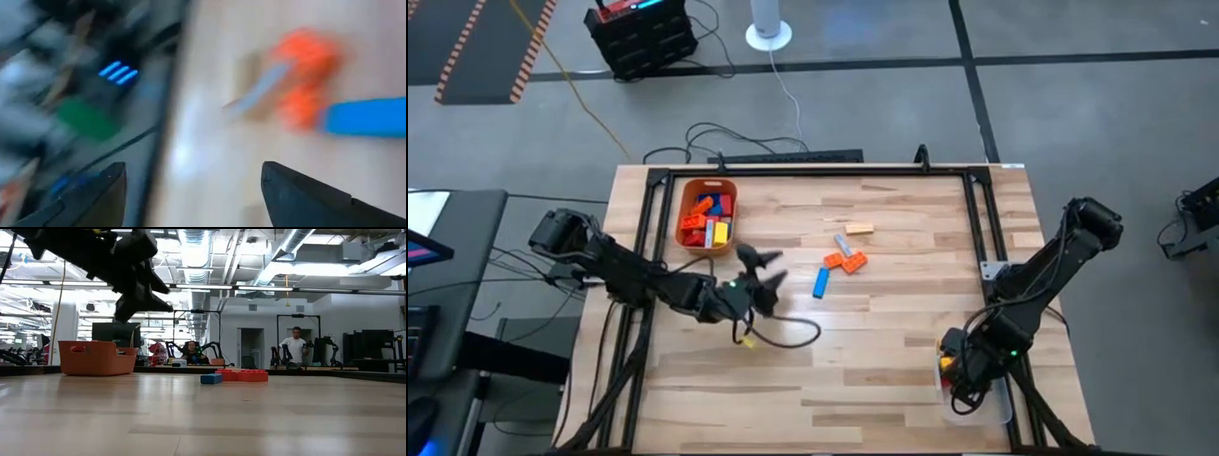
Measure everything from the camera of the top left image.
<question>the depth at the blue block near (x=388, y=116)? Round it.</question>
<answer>8 inches.</answer>
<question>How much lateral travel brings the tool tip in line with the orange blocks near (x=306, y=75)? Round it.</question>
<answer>Right 5 inches.</answer>
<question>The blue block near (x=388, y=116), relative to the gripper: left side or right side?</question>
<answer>Right.</answer>
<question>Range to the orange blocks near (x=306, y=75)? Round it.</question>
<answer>10 inches.</answer>
